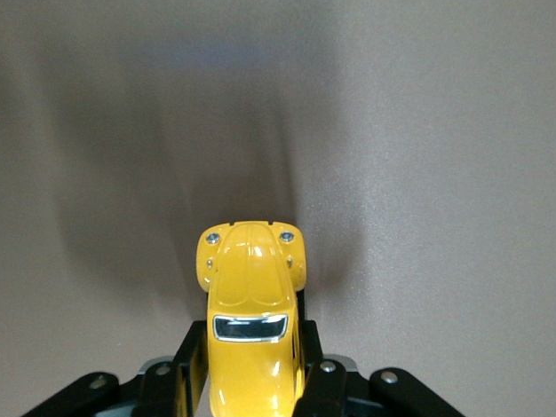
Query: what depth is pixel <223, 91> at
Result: Close to 14.6 centimeters.
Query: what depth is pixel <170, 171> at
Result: Close to 15.3 centimeters.
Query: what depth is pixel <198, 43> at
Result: Close to 14.2 centimeters.
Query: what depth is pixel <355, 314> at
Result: Close to 16.4 centimeters.
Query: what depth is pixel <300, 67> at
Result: Close to 14.3 centimeters.
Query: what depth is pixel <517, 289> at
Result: Close to 15.9 centimeters.
